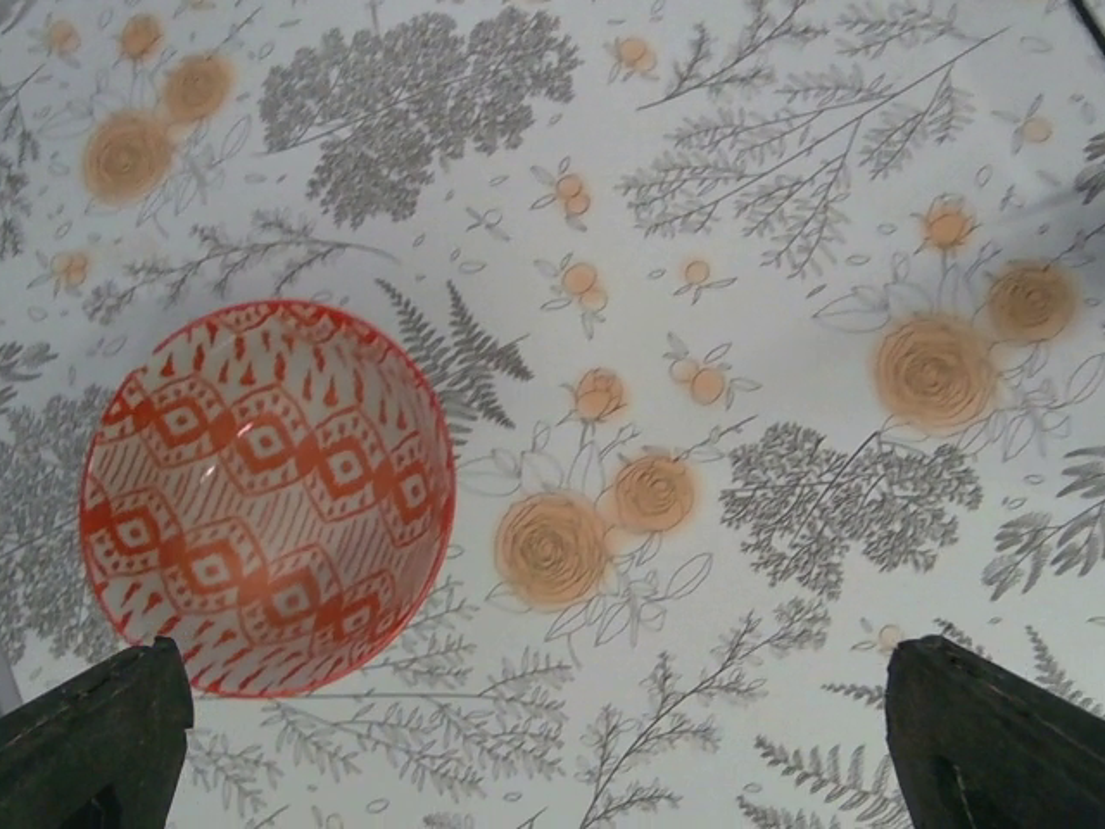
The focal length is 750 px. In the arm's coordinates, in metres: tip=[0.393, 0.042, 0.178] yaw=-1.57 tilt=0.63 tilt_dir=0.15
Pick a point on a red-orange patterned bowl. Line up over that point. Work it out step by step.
Red-orange patterned bowl: pixel (266, 498)
Going straight down, the gripper lands at: (588, 601)
Offset right in the picture ≈ -0.113 m
Offset up in the picture ≈ 0.036 m
Picture right, in the arm's axes = (cos(yaw), sin(yaw)) = (cos(-1.57), sin(-1.57)) = (0.001, -1.000)
Picture up, in the arm's axes = (-sin(yaw), cos(yaw)) = (1.000, 0.001)
Move = offset right × picture right + offset up × picture up = -0.113 × (0.001, -1.000) + 0.036 × (1.000, 0.001) = (0.036, 0.113) m
Goal = tip + move = (0.393, 0.042) + (0.036, 0.113) = (0.429, 0.155) m
Distance to move = √(0.036² + 0.113²) = 0.119 m
Lined up before moving (within 0.02 m)? 0.119 ≥ 0.02, so no
